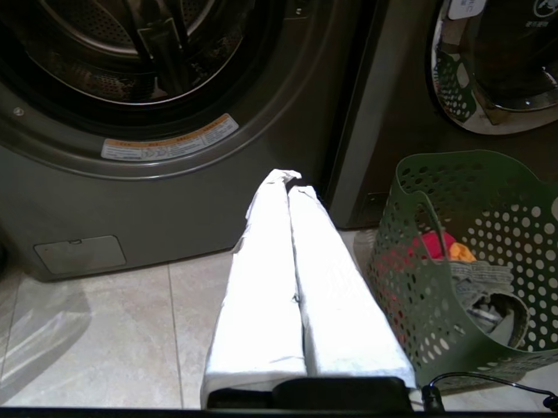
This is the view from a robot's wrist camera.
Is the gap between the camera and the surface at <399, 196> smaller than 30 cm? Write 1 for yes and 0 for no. 0
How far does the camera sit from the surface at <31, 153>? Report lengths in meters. 0.560
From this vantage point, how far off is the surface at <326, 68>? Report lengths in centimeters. 63.2
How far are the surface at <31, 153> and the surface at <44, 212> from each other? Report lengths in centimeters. 12.7
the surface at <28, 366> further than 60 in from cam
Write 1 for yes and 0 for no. 0
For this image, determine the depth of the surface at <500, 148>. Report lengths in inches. 34.4
